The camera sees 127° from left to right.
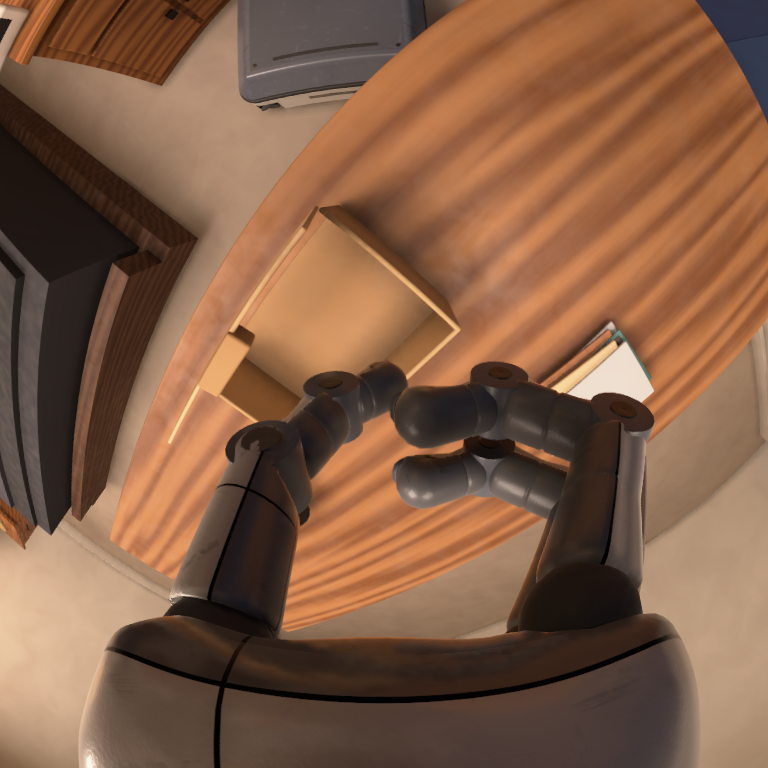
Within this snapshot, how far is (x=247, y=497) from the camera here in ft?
0.214

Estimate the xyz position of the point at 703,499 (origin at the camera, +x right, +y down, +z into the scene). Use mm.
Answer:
(2372, 858, 1686)

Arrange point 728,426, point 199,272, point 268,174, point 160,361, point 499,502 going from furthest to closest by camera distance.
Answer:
point 728,426 → point 160,361 → point 199,272 → point 268,174 → point 499,502

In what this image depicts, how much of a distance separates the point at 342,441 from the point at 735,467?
3.002 meters

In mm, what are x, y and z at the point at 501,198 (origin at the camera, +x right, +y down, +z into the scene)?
(99, -157, 252)

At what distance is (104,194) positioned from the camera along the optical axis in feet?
2.267

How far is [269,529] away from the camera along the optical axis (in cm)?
6.2

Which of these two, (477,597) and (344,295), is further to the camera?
(477,597)

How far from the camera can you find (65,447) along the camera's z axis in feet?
3.255

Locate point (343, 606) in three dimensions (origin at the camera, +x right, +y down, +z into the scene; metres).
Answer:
(-0.087, 0.479, 0.636)

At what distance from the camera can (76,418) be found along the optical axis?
929 mm

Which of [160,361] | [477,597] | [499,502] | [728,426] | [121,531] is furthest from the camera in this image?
[477,597]

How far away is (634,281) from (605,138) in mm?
146

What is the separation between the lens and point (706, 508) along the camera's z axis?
163.9 centimetres

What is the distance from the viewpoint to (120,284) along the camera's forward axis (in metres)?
0.685

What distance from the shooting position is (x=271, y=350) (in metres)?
0.330

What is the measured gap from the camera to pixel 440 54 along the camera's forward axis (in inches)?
7.40

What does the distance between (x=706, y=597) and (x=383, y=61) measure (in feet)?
10.240

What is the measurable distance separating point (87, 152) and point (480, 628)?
163.03 inches

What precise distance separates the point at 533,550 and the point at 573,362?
1994mm

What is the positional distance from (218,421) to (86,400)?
96.6 cm

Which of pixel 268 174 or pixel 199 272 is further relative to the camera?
pixel 199 272
